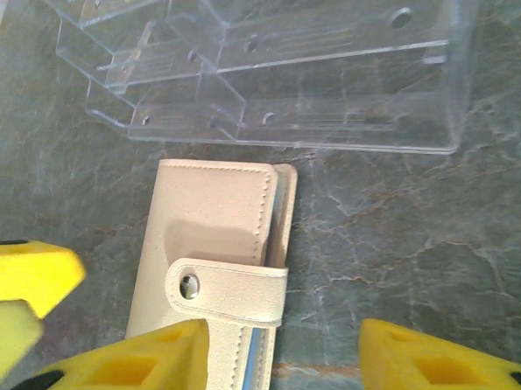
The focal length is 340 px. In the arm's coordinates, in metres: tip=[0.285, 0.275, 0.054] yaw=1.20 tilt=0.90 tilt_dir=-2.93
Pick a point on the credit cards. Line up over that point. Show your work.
Credit cards: at (250, 363)
Spot straight below the gripper: (343, 326)
Error right in the image ≈ -0.034 m
Error up in the image ≈ -0.014 m
Image right, in the arm's axes = (cos(yaw), sin(yaw)) = (cos(1.20), sin(1.20)) = (0.362, 0.932)
Image up, in the arm's axes = (-sin(yaw), cos(yaw)) = (-0.932, 0.362)
Move = error right * image right + error up * image up = -0.034 * (0.362, 0.932) + (-0.014) * (-0.932, 0.362) = (0.001, -0.037) m
Target = tip + move = (0.285, 0.275) + (0.001, -0.037) = (0.286, 0.238) m
Distance to move = sqrt(0.001^2 + (-0.037)^2) = 0.037 m
Lined up to begin with (within 0.02 m)? 0.037 >= 0.02, so no
